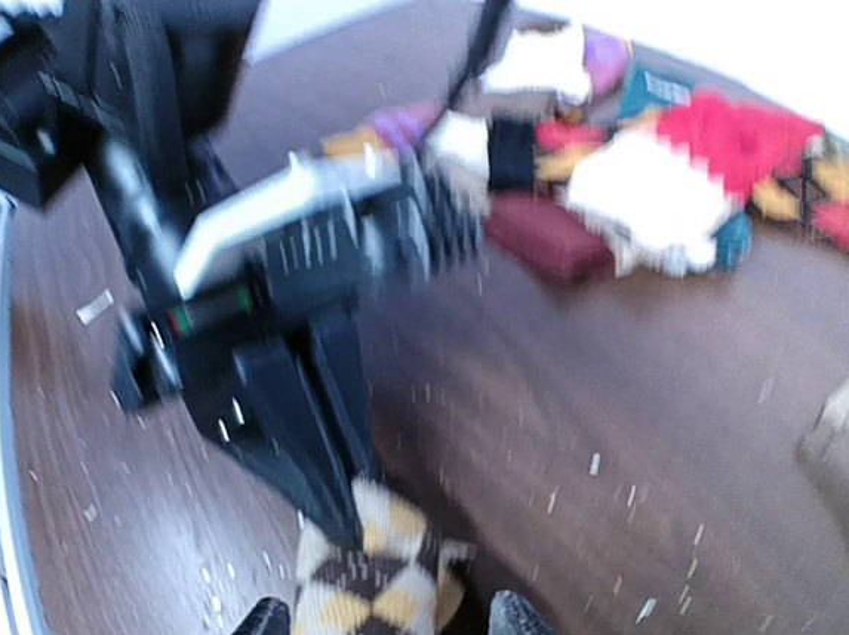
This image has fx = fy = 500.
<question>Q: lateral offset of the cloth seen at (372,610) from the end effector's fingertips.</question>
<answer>4 mm left to line up with the cloth seen at (372,610).</answer>
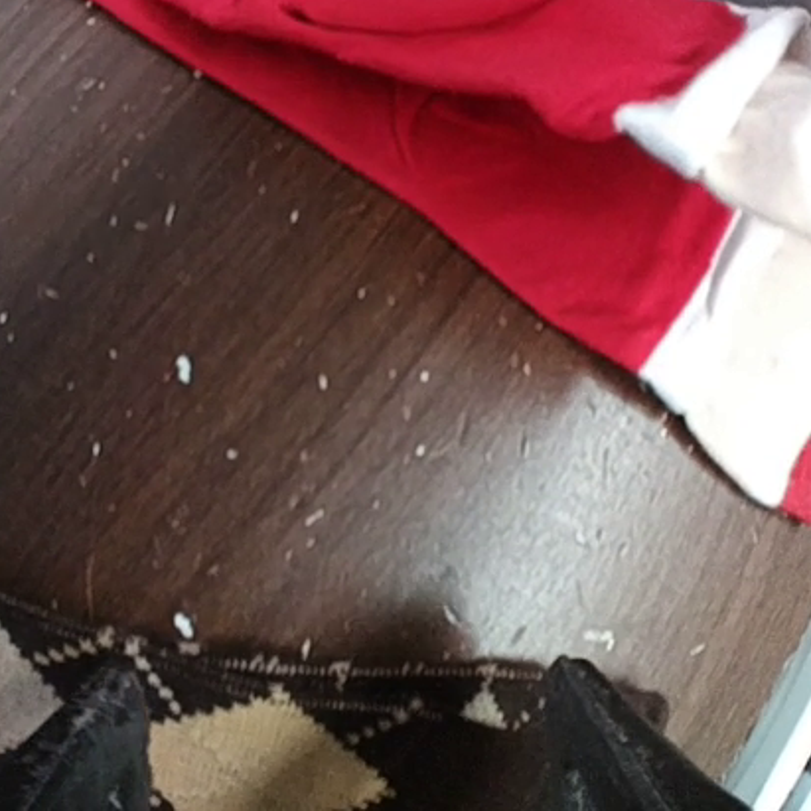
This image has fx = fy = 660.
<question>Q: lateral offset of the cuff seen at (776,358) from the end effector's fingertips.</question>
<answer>103 mm right to line up with the cuff seen at (776,358).</answer>
